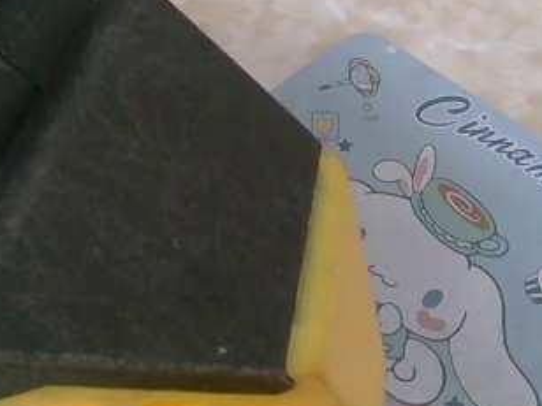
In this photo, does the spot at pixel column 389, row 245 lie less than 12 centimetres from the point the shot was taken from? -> No.
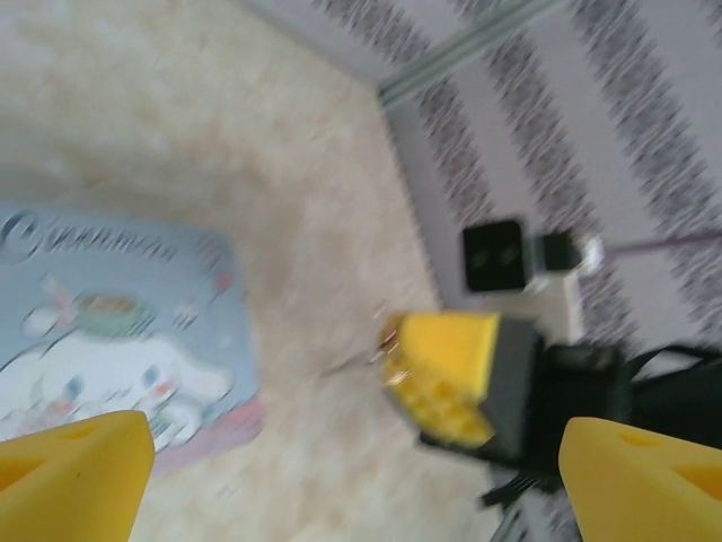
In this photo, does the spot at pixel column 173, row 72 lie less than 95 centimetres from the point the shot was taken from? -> Yes.
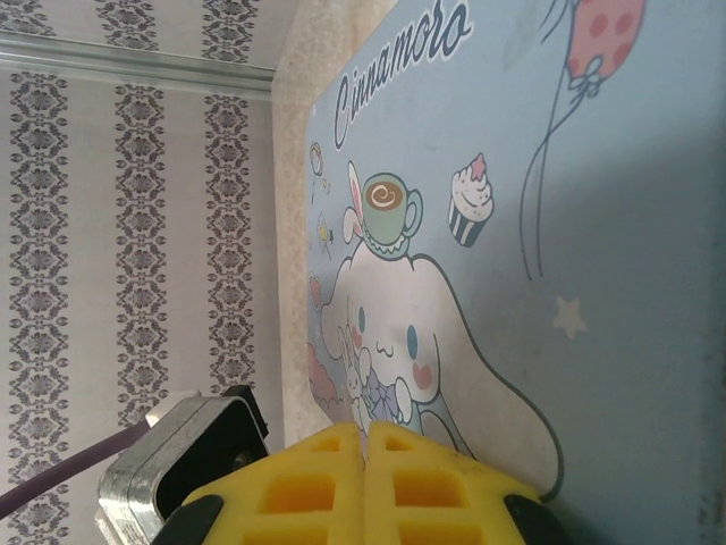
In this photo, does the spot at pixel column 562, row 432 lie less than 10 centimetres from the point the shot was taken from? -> Yes.
